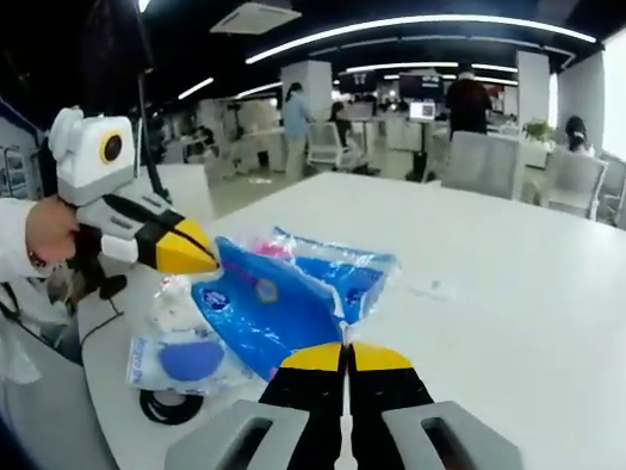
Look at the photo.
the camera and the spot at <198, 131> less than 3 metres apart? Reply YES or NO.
NO
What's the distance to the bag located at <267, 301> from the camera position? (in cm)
Roughly 17.2 centimetres
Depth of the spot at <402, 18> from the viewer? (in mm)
Roughly 2648 millimetres
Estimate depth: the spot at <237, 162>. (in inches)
Roughly 181.9 inches
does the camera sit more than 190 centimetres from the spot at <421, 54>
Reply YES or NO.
YES
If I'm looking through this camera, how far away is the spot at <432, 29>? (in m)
Roughly 3.247 metres
